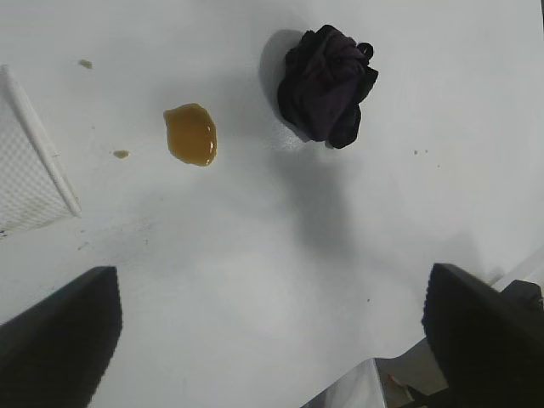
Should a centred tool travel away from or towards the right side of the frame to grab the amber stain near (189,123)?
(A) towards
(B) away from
(B) away from
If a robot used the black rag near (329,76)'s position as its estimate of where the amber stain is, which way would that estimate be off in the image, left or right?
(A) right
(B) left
(A) right
